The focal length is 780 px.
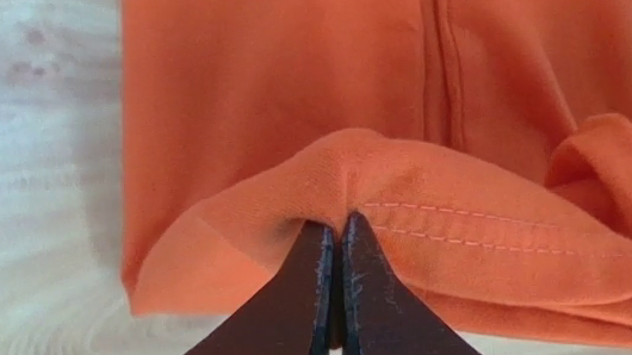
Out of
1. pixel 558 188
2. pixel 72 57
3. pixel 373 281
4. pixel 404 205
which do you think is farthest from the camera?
pixel 72 57

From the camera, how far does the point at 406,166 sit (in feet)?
0.524

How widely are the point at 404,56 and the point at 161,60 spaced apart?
87mm

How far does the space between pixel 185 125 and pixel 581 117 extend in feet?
0.507

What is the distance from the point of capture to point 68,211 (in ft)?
0.888

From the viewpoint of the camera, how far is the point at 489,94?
291 mm

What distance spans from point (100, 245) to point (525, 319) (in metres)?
0.158

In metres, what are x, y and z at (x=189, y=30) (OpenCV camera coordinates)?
(-0.043, -0.050, 0.262)

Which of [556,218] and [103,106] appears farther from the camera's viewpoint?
[103,106]

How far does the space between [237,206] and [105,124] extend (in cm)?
11.8

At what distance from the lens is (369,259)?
4.56 inches

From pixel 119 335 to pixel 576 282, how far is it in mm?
176

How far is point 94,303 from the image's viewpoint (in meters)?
0.281

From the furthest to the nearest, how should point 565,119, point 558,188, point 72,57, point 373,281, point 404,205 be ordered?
point 565,119 → point 72,57 → point 558,188 → point 404,205 → point 373,281

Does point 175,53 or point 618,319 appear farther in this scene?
point 175,53

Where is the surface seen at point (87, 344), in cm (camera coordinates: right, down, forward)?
(-8.2, 6.0, 28.4)

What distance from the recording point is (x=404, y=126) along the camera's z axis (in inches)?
11.30

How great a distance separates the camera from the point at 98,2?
0.840ft

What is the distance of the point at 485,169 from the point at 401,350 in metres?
0.096

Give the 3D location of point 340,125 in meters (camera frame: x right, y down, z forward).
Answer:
(0.009, -0.019, 0.281)

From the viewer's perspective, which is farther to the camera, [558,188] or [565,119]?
[565,119]

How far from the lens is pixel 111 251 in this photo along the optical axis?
278mm

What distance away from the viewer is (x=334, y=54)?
27.4cm
